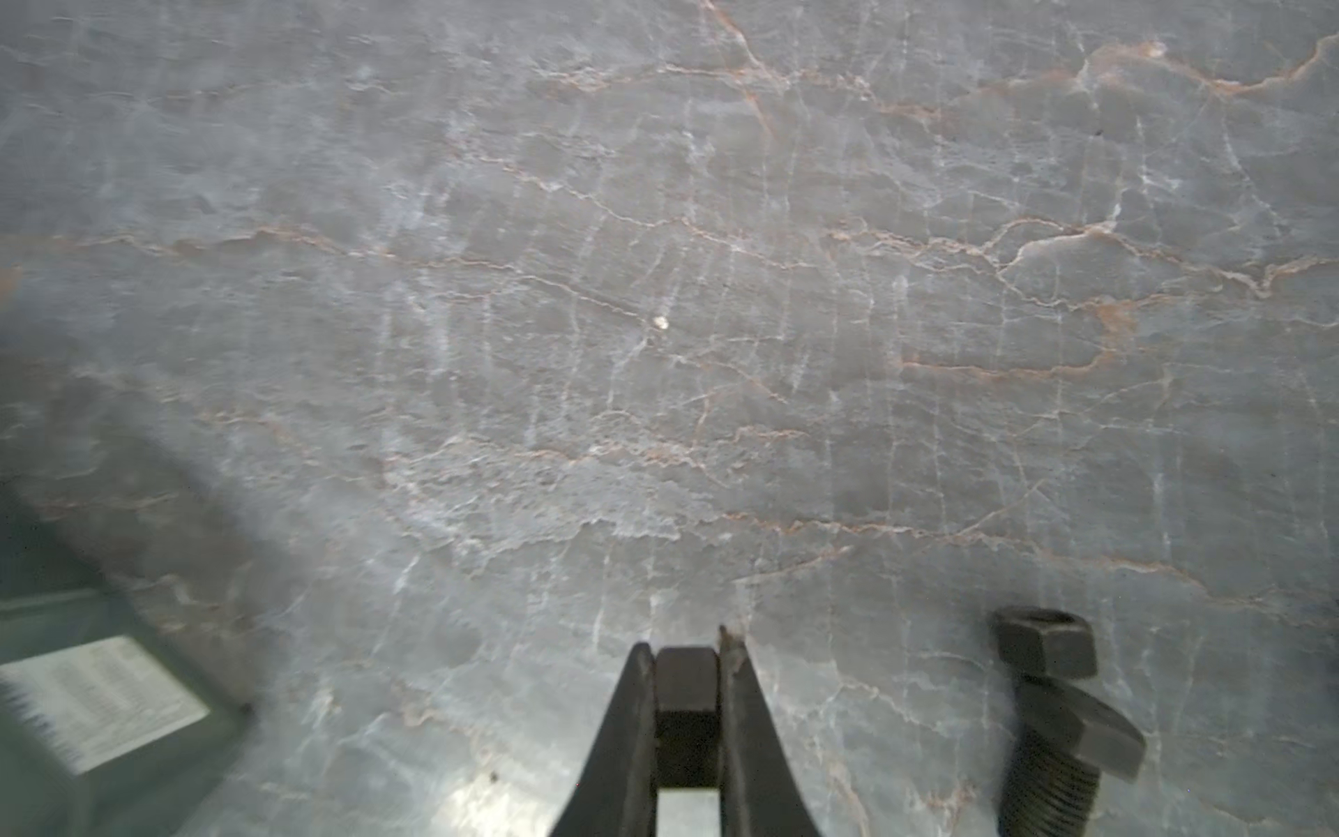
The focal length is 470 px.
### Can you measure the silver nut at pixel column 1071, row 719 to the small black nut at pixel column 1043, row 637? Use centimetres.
Between the silver nut at pixel column 1071, row 719 and the small black nut at pixel column 1043, row 637, the distance is 1.7 centimetres.

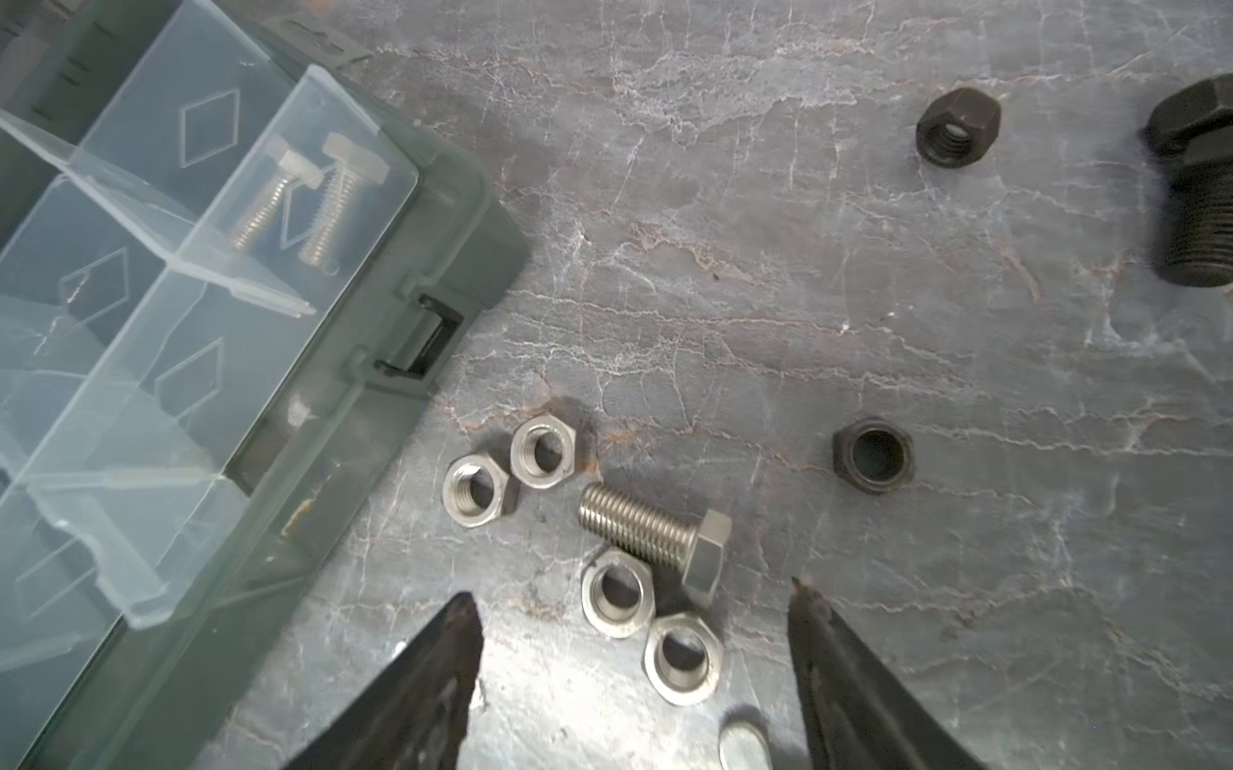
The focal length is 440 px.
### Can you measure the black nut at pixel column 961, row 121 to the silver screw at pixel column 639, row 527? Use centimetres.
Between the black nut at pixel column 961, row 121 and the silver screw at pixel column 639, row 527, the distance is 15.8 centimetres.

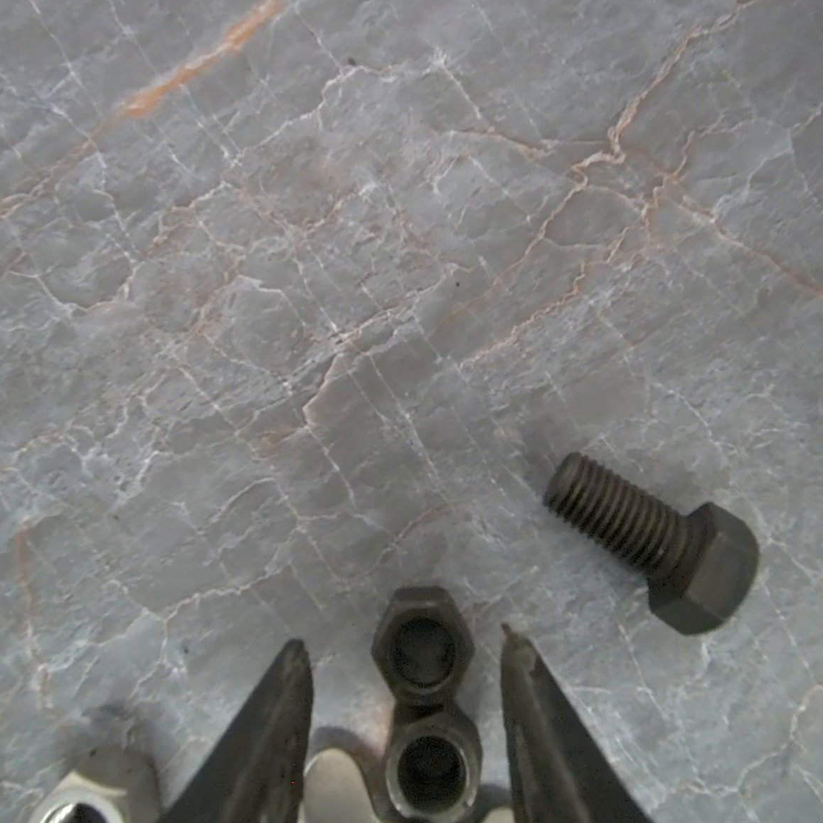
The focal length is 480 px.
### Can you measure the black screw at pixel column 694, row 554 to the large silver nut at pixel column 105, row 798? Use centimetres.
Between the black screw at pixel column 694, row 554 and the large silver nut at pixel column 105, row 798, the distance is 13.4 centimetres.

